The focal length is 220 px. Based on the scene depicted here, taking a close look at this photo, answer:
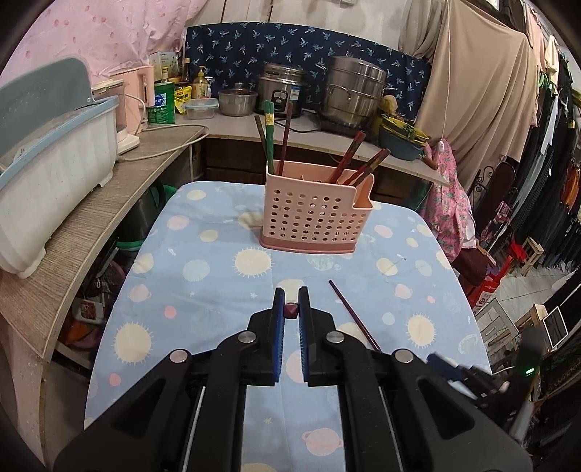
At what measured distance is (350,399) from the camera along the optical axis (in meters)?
0.049

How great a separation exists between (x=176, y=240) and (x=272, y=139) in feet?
0.809

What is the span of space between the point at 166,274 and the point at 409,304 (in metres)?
0.422

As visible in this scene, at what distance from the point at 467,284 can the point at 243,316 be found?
1.332m

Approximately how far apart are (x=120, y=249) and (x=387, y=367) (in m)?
0.697

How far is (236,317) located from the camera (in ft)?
0.967

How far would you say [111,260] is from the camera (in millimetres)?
490

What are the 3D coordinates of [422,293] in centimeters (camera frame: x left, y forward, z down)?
(-25.7, 37.2, 11.3)

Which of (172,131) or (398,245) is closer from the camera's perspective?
(398,245)

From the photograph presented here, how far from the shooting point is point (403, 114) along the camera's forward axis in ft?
3.375

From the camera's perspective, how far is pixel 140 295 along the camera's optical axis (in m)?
0.281

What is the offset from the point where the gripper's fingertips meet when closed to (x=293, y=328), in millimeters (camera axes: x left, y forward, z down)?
(-3, 166, 97)

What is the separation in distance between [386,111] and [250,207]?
91.4cm

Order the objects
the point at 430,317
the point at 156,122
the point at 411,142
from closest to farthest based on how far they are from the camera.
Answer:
the point at 430,317 → the point at 156,122 → the point at 411,142

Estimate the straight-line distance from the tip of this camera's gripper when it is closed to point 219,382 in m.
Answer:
0.080

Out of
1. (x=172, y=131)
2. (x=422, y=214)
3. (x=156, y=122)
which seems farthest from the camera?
(x=422, y=214)

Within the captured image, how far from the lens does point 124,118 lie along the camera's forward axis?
1.554 feet

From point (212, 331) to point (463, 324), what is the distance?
46.0cm

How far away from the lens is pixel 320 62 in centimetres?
94.6

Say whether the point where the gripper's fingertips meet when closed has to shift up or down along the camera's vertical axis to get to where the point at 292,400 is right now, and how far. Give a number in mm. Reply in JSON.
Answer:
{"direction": "down", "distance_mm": 169}

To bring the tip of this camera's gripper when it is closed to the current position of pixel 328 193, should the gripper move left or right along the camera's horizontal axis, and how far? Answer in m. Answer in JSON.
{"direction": "right", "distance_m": 0.056}

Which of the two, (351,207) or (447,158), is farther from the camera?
(447,158)

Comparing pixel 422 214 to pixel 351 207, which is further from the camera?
pixel 422 214

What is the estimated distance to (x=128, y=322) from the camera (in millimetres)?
245

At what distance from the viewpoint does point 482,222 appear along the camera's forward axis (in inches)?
42.85

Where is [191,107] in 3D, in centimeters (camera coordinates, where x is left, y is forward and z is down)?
(40.7, 74.3, -52.5)

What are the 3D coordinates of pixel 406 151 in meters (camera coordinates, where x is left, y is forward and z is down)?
(-0.503, 0.830, -0.365)
